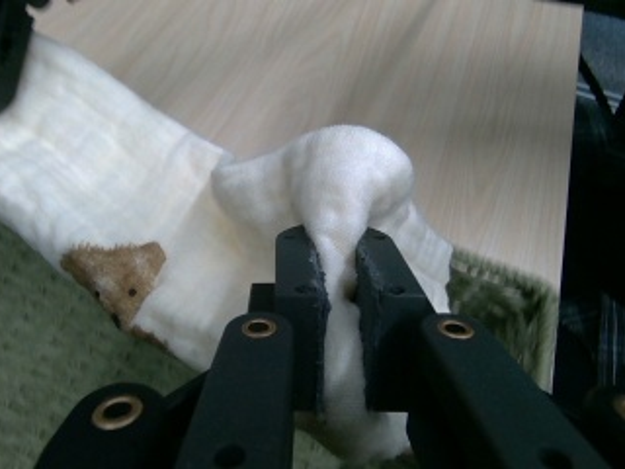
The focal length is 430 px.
| depth diff point (182, 210) - the cloth located at (338, 196) | 1.1 in. |
| depth reading for point (608, 161) | 18.0 in. |
| depth reading for point (71, 100) | 6.1 in. |
